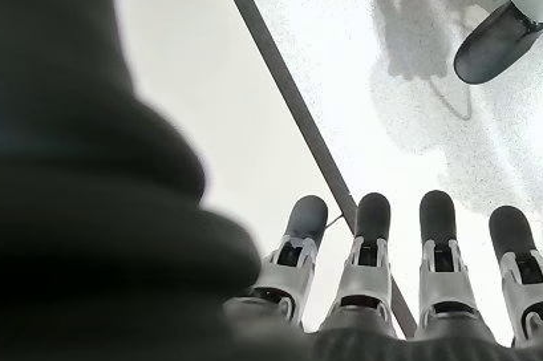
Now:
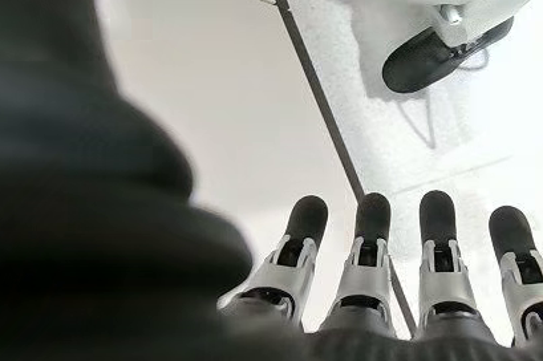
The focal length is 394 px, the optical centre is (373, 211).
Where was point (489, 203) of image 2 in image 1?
out of view
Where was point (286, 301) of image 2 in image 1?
on the gripper
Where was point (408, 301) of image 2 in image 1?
out of view
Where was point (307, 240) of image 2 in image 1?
on the gripper
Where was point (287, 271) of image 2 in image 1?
on the gripper
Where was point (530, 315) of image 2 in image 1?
on the gripper
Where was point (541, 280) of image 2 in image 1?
on the gripper
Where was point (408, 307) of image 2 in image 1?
out of view
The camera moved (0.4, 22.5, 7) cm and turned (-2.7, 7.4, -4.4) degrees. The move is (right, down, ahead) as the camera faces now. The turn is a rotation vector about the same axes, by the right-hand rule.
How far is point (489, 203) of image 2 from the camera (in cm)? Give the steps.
Same point in image 1: out of view, so can't triangulate
Depth by eye ≈ 58.9 cm
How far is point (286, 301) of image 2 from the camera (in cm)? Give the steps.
Same point in image 1: it moves with the camera, so can't triangulate
Depth by eye ≈ 9.7 cm
